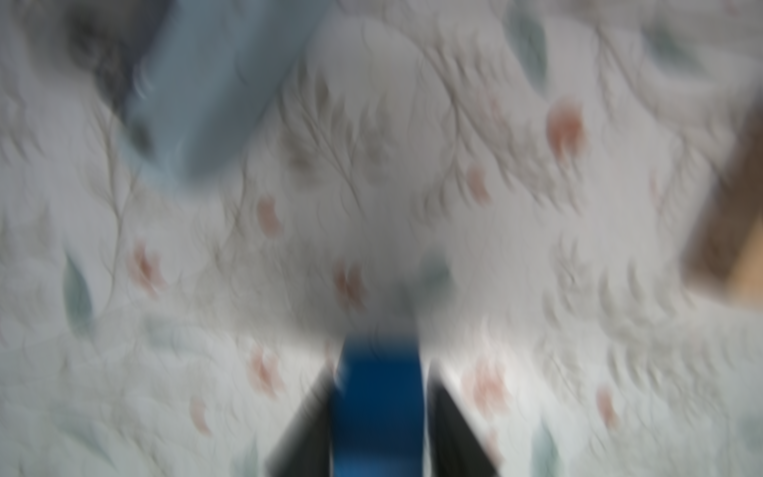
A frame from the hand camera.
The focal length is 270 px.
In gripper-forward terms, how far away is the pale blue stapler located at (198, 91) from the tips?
around 0.010 metres
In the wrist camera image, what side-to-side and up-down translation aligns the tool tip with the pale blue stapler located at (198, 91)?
0.043 metres to the left, 0.088 metres up
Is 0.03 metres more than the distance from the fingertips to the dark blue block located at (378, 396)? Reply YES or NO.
YES
